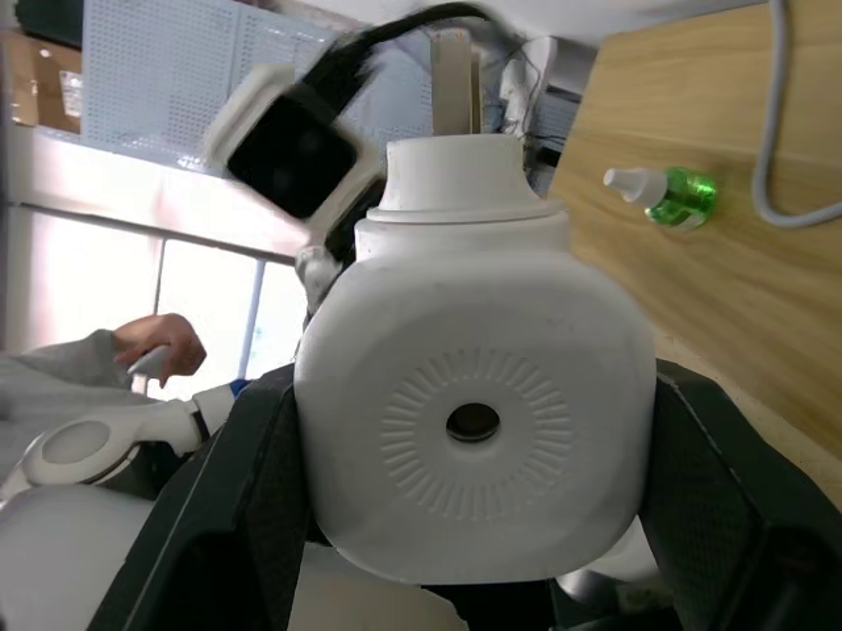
<question>After spinning the image half a turn, is the white cap at 641,187 on the left-hand side?
a) yes b) no</question>
<answer>a</answer>
<question>To tow the white cap at 641,187 further from the centre of the photo, which side of it should the rope be tied to, right or left?
a) right b) left</question>
<answer>a</answer>
